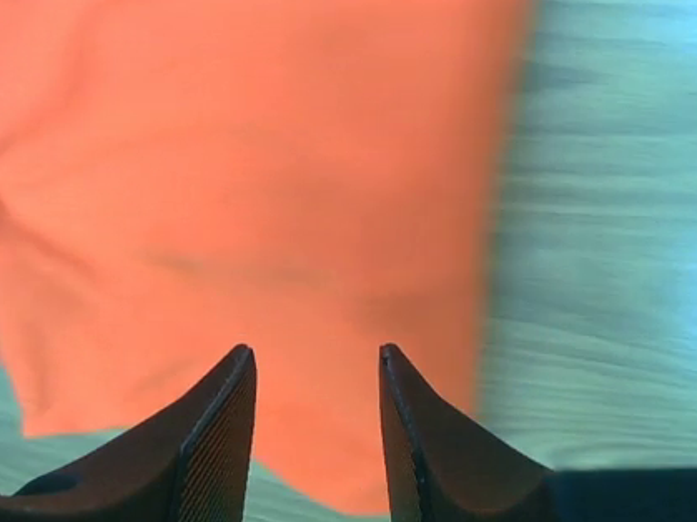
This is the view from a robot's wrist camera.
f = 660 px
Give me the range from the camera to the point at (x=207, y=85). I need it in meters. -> ~0.223 meters.
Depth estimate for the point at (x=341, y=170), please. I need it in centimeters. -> ~21.9 centimeters.
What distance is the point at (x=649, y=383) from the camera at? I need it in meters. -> ~0.222 meters.
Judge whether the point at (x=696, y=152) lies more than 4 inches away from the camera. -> Yep.
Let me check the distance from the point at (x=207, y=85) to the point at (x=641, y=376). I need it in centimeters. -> ~17.8 centimeters.
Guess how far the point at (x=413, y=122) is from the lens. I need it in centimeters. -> ~21.0 centimeters.
